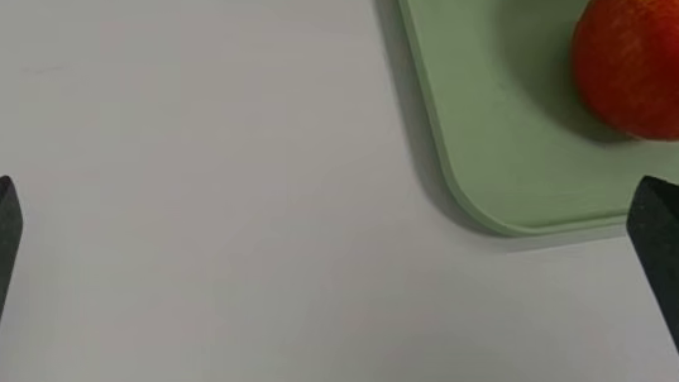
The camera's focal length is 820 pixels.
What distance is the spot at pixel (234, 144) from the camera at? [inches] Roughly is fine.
Close to 13 in.
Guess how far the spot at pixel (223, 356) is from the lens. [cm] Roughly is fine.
29 cm or so.
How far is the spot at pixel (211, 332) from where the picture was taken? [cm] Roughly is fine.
29 cm from the camera.
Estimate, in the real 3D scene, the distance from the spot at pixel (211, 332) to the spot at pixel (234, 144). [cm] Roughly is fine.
About 8 cm apart.
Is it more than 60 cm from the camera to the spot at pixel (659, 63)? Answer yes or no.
No
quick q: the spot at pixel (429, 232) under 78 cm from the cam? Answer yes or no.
Yes
